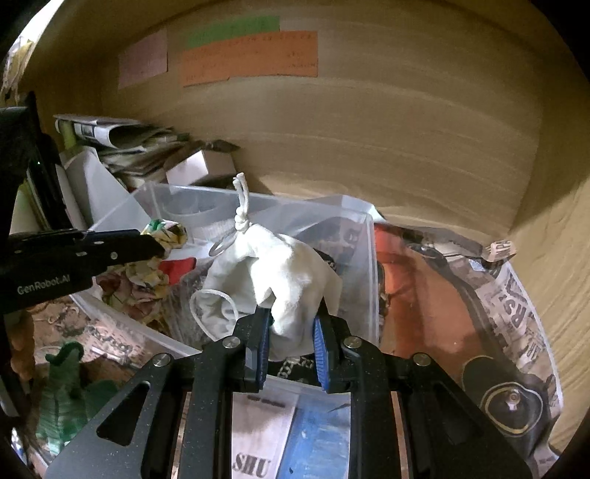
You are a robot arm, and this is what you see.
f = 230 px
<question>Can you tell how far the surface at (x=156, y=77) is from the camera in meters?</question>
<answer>Around 0.254 metres.</answer>
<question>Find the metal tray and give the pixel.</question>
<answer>This image doesn't seem to have a metal tray in it.</answer>
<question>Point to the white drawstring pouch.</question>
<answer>(x=272, y=272)</answer>
